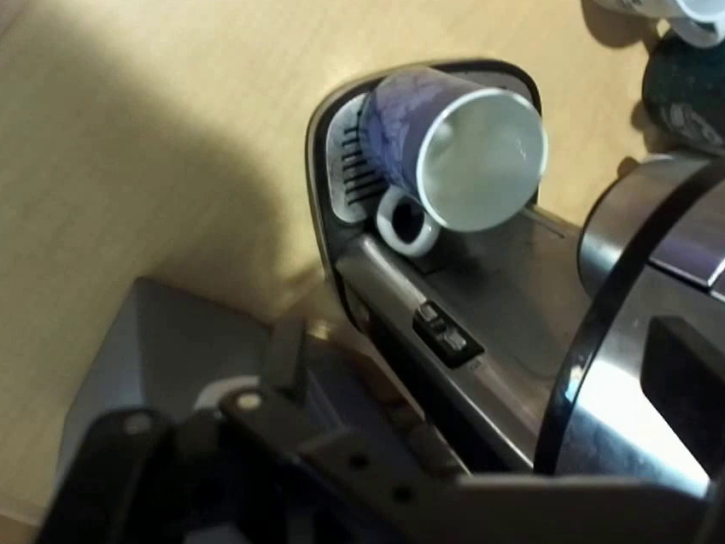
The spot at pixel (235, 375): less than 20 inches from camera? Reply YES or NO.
YES
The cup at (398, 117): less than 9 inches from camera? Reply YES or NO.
NO
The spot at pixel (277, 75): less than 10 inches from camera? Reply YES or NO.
NO
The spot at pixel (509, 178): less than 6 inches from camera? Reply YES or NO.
NO
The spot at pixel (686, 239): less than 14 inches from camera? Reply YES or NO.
YES
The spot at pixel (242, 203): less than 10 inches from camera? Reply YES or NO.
NO
